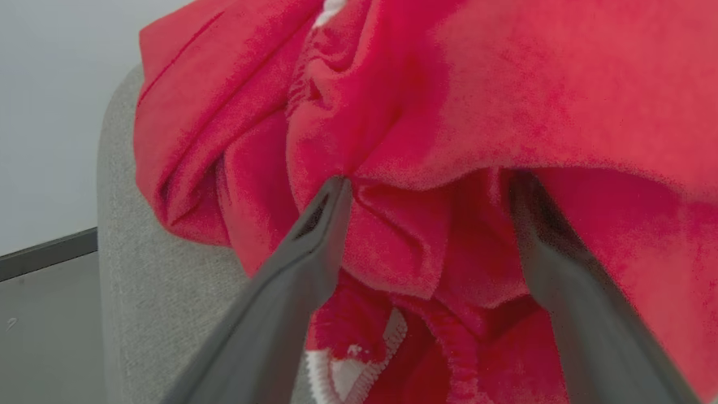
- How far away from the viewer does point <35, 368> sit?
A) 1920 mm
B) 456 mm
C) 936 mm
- B
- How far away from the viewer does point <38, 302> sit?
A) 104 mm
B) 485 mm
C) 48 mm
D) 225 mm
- B
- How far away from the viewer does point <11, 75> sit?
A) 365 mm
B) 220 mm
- A
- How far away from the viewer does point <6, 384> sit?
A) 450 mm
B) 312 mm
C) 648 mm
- A
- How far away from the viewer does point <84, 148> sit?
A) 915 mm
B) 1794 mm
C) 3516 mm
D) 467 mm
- D
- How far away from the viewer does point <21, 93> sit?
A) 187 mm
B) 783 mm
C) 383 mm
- C
